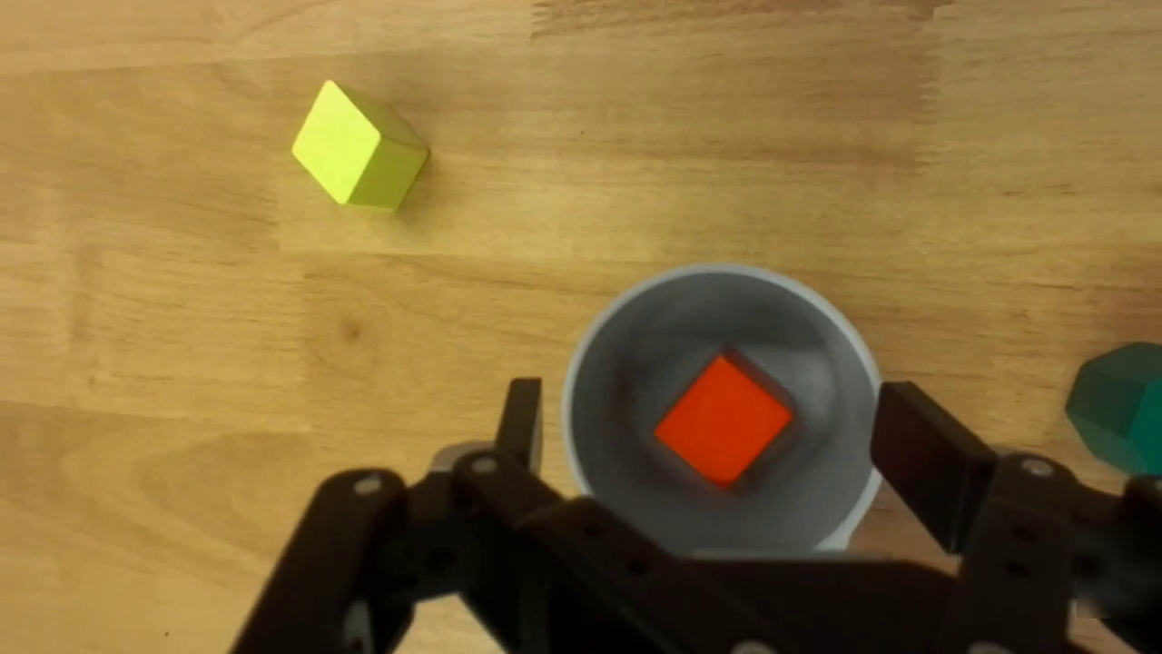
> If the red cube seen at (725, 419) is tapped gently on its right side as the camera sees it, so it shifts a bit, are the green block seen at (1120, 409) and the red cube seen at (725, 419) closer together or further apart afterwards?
further apart
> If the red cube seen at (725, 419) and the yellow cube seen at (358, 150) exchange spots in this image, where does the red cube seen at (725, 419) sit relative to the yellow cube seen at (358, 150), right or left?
left
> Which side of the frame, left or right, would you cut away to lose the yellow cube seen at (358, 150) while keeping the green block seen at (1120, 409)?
left
